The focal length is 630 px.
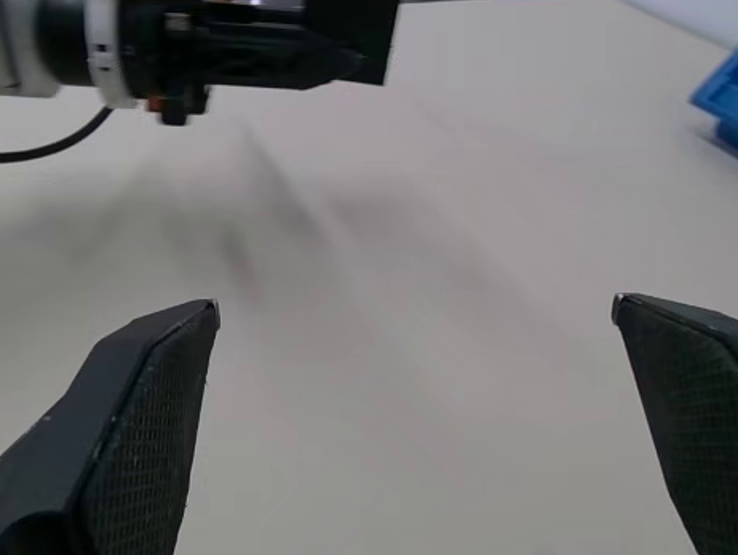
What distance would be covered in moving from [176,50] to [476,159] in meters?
0.223

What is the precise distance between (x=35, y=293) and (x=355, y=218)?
16.6 centimetres

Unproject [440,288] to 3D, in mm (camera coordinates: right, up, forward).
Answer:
(35, -5, 310)

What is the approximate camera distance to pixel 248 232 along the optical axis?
0.334m

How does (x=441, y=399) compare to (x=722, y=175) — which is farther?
(x=722, y=175)

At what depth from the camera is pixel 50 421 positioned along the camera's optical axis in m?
0.065

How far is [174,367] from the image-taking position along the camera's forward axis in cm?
8.2

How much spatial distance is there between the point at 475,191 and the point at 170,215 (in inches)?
7.13

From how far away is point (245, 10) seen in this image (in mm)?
272

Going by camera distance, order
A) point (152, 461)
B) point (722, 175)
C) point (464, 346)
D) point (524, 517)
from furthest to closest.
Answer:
point (722, 175)
point (464, 346)
point (524, 517)
point (152, 461)

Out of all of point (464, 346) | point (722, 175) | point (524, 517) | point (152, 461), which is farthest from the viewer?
point (722, 175)

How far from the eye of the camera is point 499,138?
451 mm

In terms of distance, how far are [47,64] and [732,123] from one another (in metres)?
0.439

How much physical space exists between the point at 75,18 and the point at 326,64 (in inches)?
4.25

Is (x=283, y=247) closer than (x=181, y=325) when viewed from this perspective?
No

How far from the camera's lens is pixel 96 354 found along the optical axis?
7.5 cm

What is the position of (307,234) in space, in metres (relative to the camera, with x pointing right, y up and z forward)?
(-0.033, 0.023, 0.337)

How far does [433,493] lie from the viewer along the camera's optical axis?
21.8cm

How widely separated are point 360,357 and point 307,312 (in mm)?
37

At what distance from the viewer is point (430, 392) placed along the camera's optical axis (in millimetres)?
255

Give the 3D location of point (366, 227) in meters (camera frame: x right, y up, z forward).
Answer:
(-0.001, 0.027, 0.348)

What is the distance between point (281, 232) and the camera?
1.104 feet
